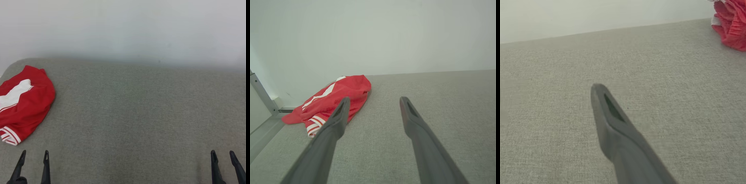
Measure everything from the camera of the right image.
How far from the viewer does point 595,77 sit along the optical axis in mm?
295

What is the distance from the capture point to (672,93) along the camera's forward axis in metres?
0.267

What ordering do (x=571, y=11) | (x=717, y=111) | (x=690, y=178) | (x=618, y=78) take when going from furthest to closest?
1. (x=571, y=11)
2. (x=618, y=78)
3. (x=717, y=111)
4. (x=690, y=178)

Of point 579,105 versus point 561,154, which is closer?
point 561,154

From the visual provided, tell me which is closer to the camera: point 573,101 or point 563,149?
point 563,149

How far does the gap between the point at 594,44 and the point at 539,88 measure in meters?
0.144

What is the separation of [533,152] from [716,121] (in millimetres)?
168

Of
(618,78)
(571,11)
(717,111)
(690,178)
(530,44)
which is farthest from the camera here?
(571,11)

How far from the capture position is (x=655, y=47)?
359 millimetres

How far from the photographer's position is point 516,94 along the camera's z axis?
26.6cm

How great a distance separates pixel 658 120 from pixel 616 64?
114 mm

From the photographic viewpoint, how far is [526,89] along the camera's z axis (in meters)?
0.274

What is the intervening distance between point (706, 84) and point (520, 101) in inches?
8.21

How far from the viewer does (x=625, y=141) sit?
0.082m

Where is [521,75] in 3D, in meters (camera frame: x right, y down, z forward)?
(-0.141, -0.024, 0.301)

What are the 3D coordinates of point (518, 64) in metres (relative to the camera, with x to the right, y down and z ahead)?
(-0.162, -0.044, 0.333)

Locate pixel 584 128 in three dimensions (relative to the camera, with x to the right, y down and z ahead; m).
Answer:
(-0.037, 0.036, 0.223)

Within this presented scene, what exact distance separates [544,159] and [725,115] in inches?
6.65

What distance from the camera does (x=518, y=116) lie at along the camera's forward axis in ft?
0.768

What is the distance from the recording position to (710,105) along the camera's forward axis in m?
0.252

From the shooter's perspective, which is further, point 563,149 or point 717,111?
point 717,111

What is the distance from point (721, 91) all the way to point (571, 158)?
0.169 metres

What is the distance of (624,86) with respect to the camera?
0.277 metres
